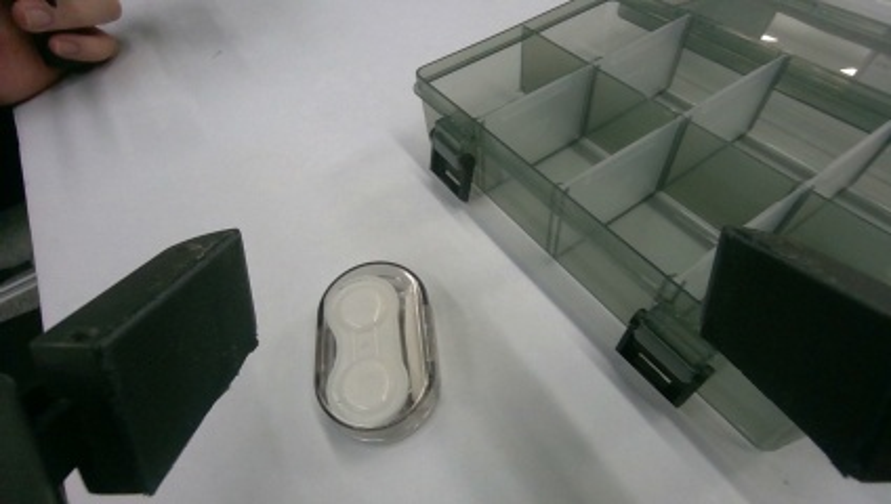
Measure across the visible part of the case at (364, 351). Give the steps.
Physical span ≈ 4.1 cm
Opposite edges: (316, 351), (436, 351)
Apparent span = 436 − 316 = 120 px
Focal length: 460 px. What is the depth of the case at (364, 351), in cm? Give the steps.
Depth = focal length × physical span ÷ apparent span = 460 × 4.1 ÷ 120 = 15.7 cm
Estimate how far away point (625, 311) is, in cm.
15.9
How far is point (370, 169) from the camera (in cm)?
23.3
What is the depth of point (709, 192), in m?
0.182
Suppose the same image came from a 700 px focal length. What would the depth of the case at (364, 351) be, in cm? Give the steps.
Depth = focal length × physical span ÷ apparent span = 700 × 4.1 ÷ 120 = 23.9 cm
